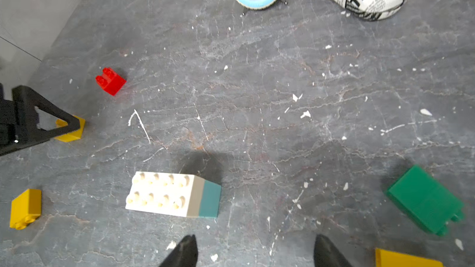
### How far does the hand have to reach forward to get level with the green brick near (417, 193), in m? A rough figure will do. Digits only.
0.06

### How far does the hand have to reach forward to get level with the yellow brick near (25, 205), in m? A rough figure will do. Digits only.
0.14

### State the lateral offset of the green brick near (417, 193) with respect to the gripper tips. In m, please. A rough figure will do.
right 0.13

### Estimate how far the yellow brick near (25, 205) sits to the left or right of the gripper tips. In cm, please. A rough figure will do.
left 32

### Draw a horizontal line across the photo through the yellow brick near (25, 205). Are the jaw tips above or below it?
below

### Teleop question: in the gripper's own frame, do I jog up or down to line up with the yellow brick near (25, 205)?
down

